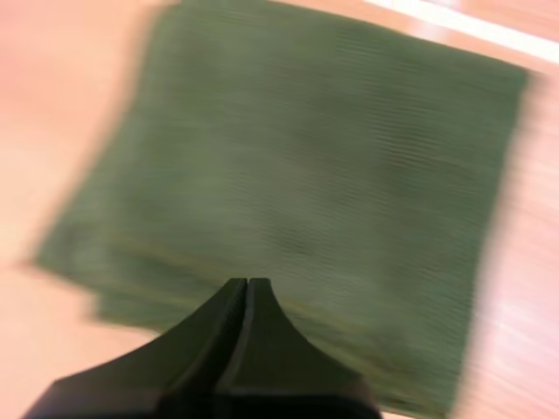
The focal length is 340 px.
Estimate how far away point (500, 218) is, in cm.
17.4
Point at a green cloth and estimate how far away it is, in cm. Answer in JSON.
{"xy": [315, 152], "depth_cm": 19.2}
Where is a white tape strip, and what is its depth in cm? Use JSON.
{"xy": [542, 48], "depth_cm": 19.0}
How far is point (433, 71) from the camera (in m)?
0.19
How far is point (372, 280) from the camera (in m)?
0.17
